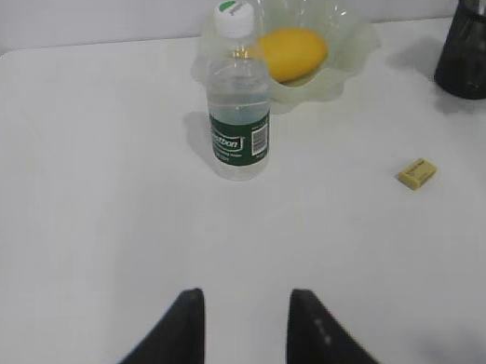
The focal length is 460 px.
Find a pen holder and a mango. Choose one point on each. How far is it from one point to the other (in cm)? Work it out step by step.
Pen holder: at (480, 50), depth ≈ 50.3 cm
Mango: at (290, 52), depth ≈ 53.8 cm
Difference in the image plane ≈ 20.2 cm
Depth difference = 53.8 - 50.3 = 3.5 cm
Total distance = √(difference in the image plane² + depth difference²) = √(20.2² + 3.5²) = 20.5 cm
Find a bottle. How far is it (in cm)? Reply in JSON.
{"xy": [240, 104], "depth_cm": 40.1}
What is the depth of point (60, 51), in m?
0.639
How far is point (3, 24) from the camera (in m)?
0.621
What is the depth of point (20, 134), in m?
0.525
